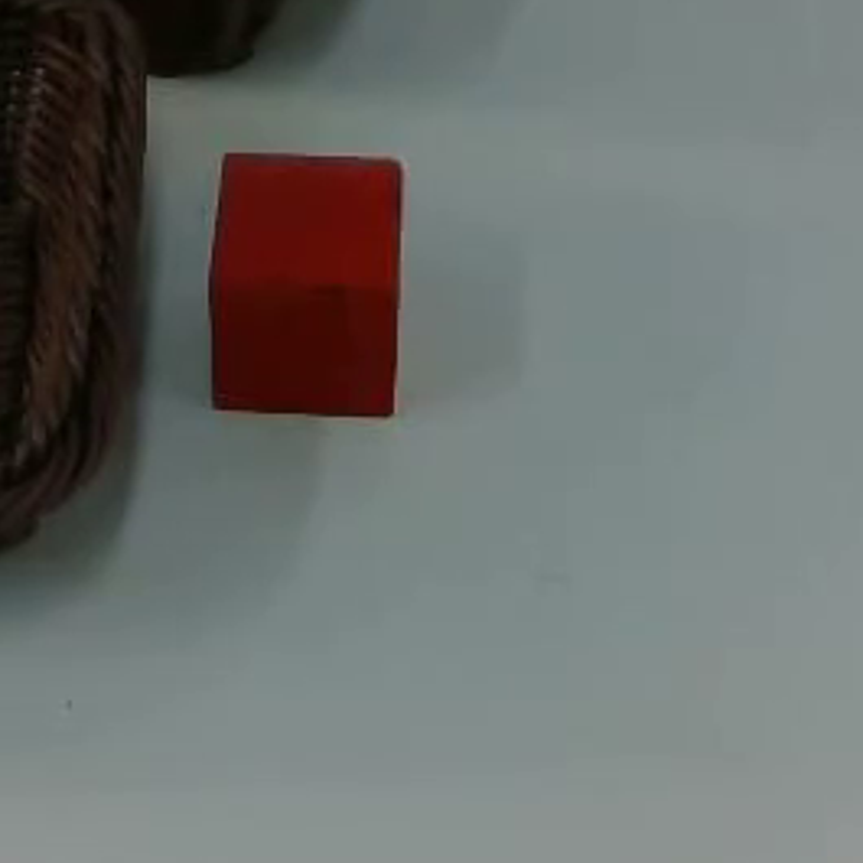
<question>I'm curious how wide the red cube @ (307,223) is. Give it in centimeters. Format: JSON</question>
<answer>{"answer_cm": 4.6}</answer>
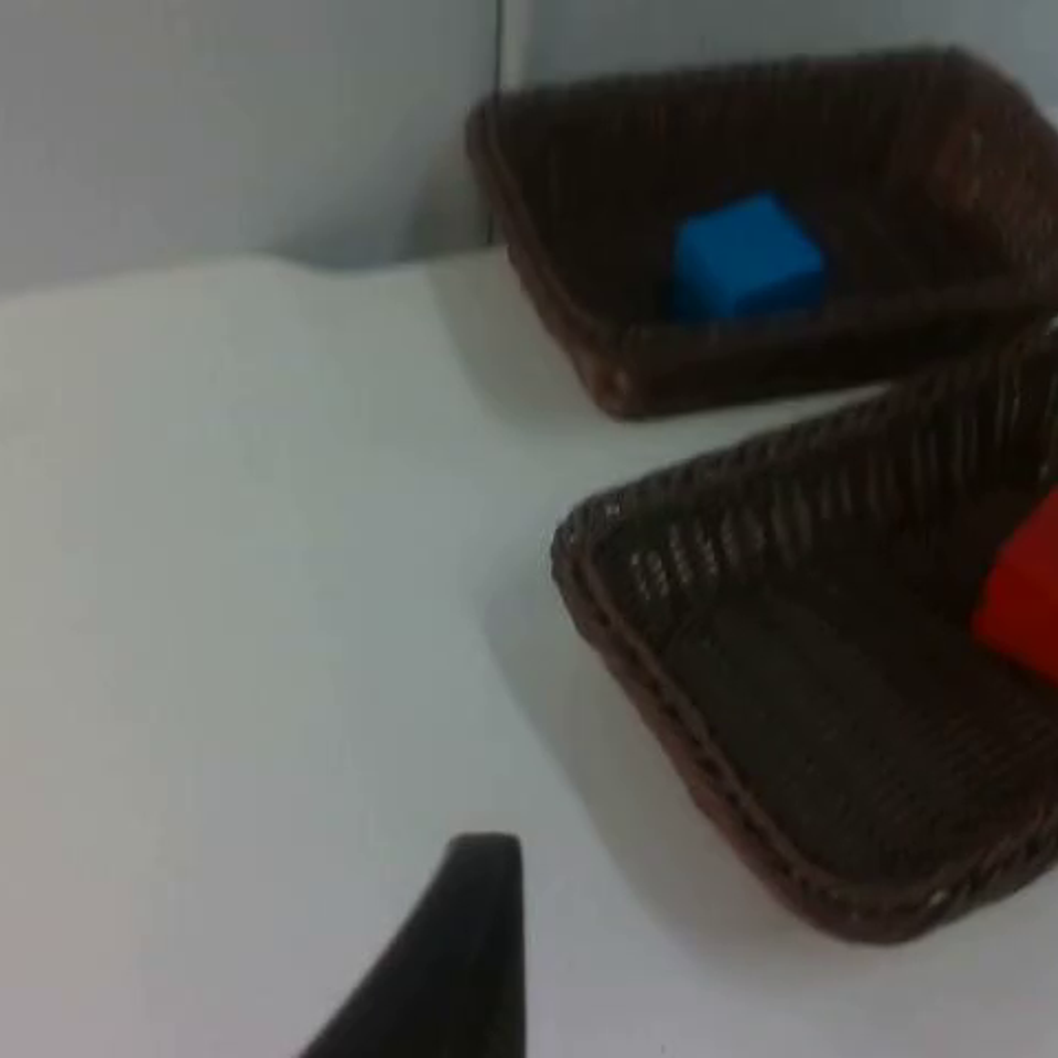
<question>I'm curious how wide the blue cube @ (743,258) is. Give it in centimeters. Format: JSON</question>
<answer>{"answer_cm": 6.3}</answer>
